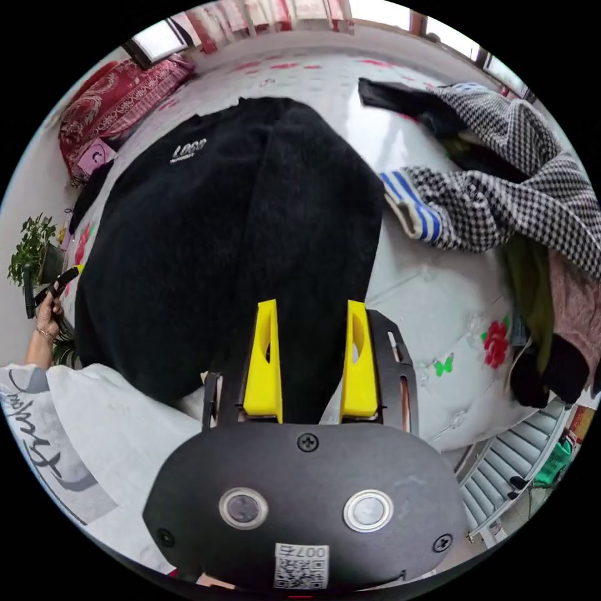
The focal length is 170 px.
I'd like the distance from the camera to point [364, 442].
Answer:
Roughly 0.043 m.
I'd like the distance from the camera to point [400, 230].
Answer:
Roughly 0.226 m.
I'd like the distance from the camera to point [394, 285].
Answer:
Roughly 0.221 m.
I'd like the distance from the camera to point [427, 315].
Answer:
Roughly 0.213 m.
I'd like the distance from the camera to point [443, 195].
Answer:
Roughly 0.182 m.
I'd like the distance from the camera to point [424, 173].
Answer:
Roughly 0.188 m.
